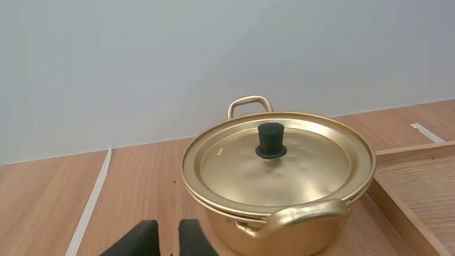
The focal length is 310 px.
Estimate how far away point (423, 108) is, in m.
0.472
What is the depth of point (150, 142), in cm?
50.4
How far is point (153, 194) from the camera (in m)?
0.385
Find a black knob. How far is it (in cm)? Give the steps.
Position in the image: (272, 148)
Opposite edges: (271, 122), (271, 158)
Size in the image = 158 - 122 = 36 px
True size ≈ 3.1 cm
Depth = focal length × true size / size in the image = 310 × 3.1 / 36 = 26.7 cm
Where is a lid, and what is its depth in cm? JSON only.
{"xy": [259, 164], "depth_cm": 27.0}
